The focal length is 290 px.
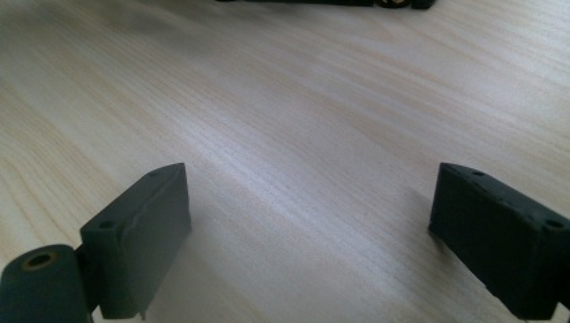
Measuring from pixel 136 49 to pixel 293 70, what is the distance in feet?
0.258

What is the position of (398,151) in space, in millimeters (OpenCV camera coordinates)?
(45, -4, 115)

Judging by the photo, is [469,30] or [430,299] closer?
[430,299]

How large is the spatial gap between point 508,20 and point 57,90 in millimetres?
224

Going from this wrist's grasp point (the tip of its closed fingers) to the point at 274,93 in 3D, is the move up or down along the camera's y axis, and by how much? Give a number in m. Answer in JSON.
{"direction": "up", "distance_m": 0.036}

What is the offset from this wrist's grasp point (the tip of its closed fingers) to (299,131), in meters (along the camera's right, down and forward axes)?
(-0.003, -0.019, 0.007)

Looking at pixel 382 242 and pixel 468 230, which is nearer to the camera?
pixel 468 230

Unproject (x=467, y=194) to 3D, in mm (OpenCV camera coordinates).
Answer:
(45, 8, 72)

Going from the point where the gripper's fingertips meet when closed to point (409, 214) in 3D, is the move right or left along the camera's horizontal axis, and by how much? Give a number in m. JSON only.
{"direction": "right", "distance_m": 0.035}

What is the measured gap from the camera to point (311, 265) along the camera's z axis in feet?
0.311

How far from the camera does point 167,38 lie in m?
0.146

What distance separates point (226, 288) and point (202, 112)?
0.233ft

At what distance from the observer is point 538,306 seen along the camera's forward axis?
5.7 centimetres

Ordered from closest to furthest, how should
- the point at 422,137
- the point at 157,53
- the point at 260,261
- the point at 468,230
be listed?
1. the point at 468,230
2. the point at 260,261
3. the point at 422,137
4. the point at 157,53

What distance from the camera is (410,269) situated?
0.094 m

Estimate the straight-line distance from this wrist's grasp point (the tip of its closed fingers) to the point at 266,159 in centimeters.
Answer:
1.7

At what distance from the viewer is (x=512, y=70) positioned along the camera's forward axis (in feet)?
0.443

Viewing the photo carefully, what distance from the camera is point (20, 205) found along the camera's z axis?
105 mm

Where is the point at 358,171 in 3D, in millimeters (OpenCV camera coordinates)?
(28, 4, 111)

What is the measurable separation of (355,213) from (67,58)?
15.1 cm

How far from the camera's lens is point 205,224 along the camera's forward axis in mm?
102

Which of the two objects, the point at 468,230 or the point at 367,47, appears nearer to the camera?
the point at 468,230

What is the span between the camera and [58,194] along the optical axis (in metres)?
0.107

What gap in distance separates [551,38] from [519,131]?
66 mm

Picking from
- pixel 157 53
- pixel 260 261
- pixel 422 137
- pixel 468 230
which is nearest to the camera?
pixel 468 230

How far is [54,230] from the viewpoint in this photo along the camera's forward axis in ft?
0.330

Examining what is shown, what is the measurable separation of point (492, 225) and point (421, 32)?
0.117 m
